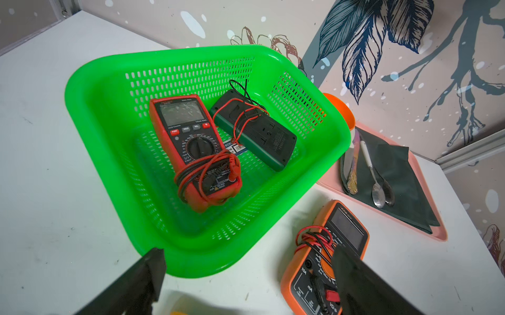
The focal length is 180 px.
Which side edge of the image, left or right, would the basket @ (89, 115) reach first if pushed sideways along the shortest route out? Answer: Left
Relative to the red meter, is a rightward gripper move in the camera view a move toward or away from it? Answer: Away from
With 12 o'clock as straight ahead, which is closer to the direction of the basket @ (89, 115) for a viewer at the camera looking where it looks: 3 o'clock or 9 o'clock? Answer: 9 o'clock
